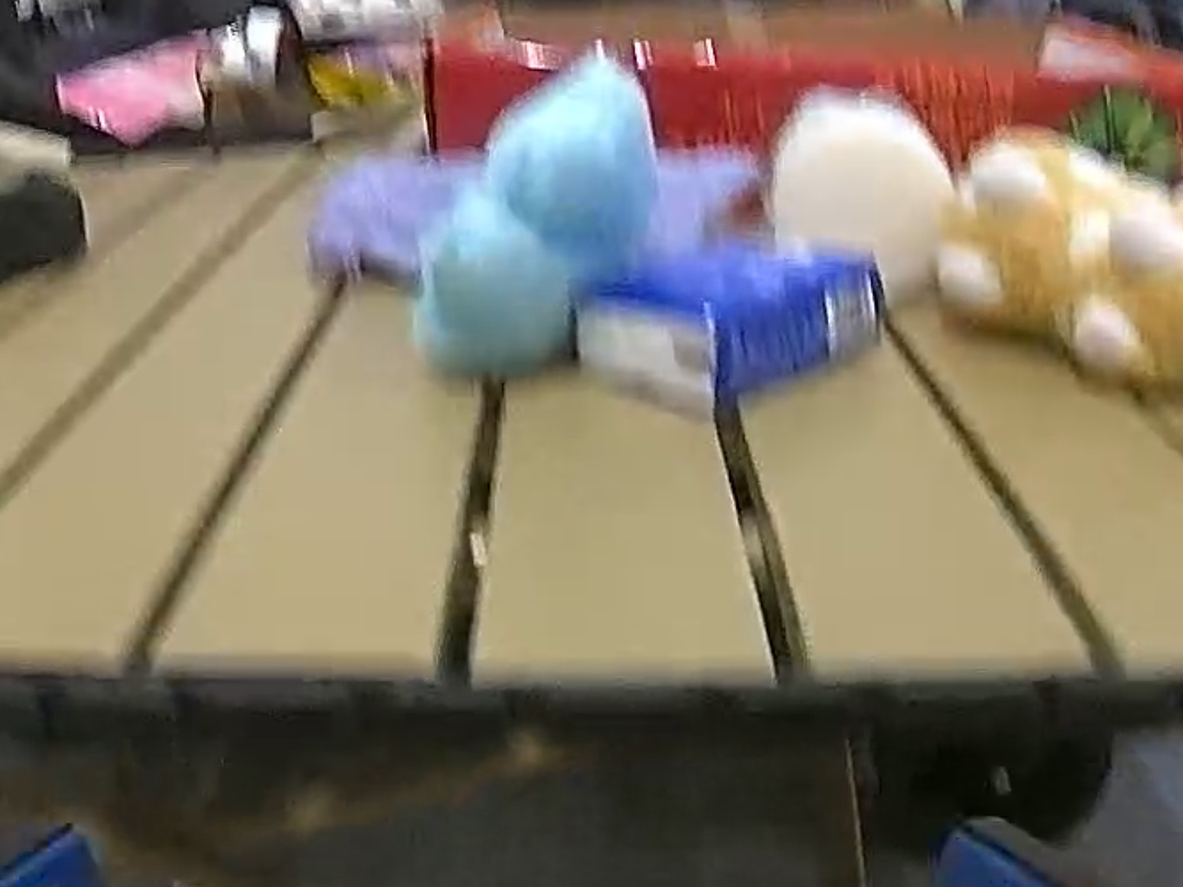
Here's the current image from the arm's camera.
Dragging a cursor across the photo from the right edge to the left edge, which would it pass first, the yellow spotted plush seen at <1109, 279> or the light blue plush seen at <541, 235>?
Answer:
The yellow spotted plush
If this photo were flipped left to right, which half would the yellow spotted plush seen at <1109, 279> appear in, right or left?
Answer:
Left
